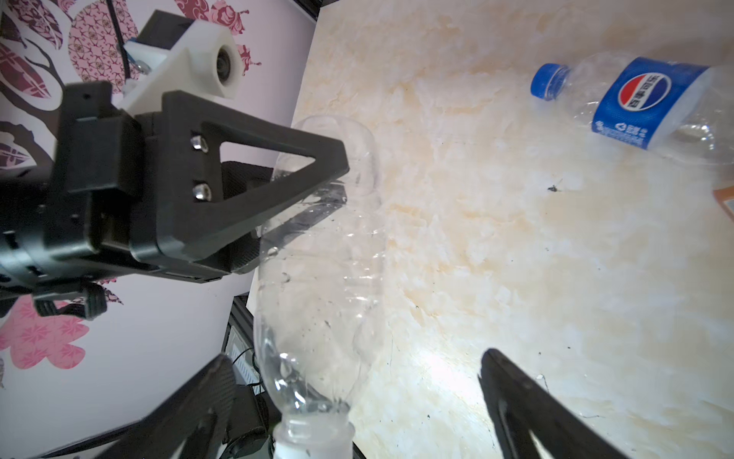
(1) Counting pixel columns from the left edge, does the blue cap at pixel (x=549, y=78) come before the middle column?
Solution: no
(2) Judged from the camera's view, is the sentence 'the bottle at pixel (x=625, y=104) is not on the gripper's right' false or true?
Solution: false
